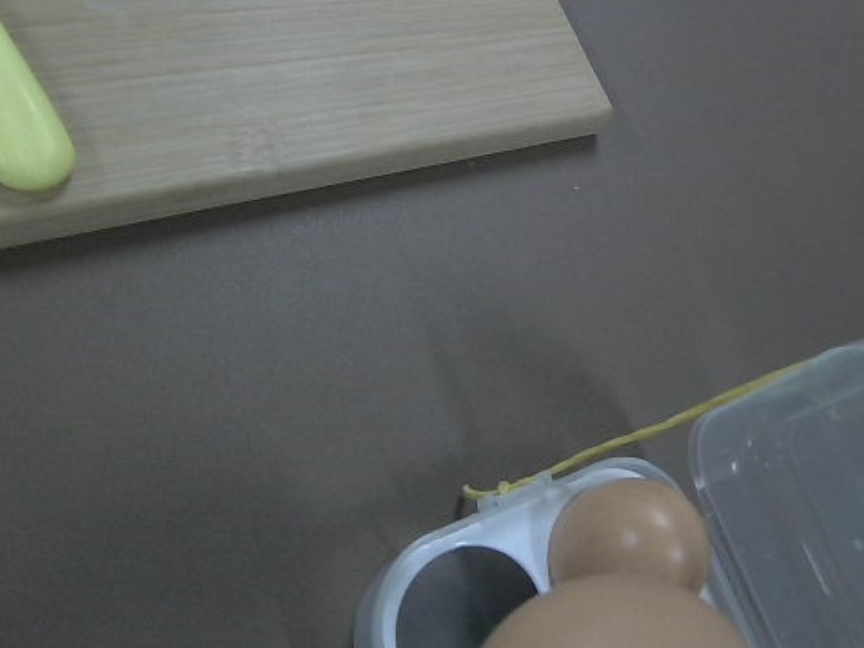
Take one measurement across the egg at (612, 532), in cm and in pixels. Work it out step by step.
Actual size ≈ 4.2 cm
Edge pixels: (553, 529), (707, 537)
Apparent size = √((707 - 553)² + (537 - 529)²) = 154 px
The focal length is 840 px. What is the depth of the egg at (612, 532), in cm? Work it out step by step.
Distance = focal length · actual size / apparent size = 840 · 4.2 / 154 = 22.9 cm
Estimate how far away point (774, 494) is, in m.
0.25
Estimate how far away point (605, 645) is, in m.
0.15
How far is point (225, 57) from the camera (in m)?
0.28
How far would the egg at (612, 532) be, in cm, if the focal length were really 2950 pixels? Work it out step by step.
Distance = focal length · actual size / apparent size = 2950 · 4.2 / 154 = 80.5 cm
